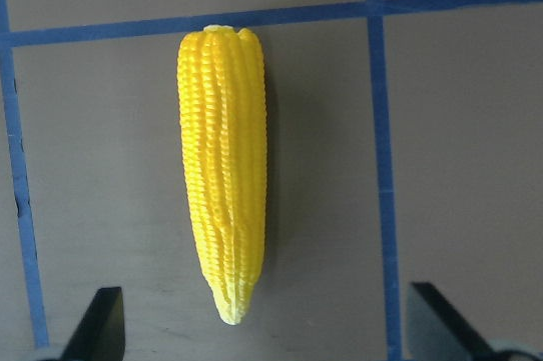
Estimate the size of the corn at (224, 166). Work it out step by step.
Physical size ≈ 18.3 cm
Opposite edges: (218, 26), (232, 324)
Size in pixels = sqrt((232 - 218)^2 + (324 - 26)^2) = 298 px
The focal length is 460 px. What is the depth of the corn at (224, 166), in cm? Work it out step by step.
Distance = focal length * physical size / size in pixels = 460 * 18.3 / 298 = 28.2 cm
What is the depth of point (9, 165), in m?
0.312
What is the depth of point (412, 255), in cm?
30.4
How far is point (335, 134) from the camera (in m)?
0.299
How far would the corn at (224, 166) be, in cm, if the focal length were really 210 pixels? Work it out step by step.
Distance = focal length * physical size / size in pixels = 210 * 18.3 / 298 = 12.9 cm
